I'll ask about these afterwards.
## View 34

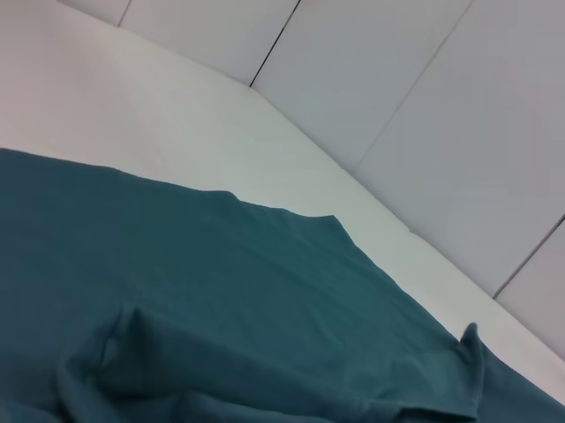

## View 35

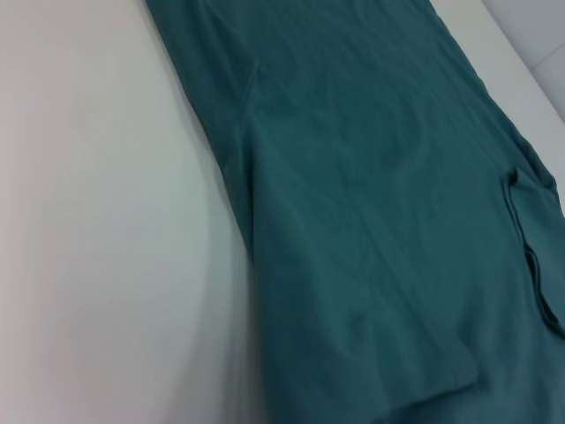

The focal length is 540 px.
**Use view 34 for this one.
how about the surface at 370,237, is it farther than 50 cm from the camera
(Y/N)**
Y

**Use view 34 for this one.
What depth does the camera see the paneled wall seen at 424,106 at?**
107.5 cm

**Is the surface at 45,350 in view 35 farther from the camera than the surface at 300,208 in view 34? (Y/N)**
N

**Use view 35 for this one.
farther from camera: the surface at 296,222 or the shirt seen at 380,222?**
the shirt seen at 380,222

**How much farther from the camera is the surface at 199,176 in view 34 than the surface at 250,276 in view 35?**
37.6 cm

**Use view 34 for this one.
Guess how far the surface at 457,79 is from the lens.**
103.8 cm

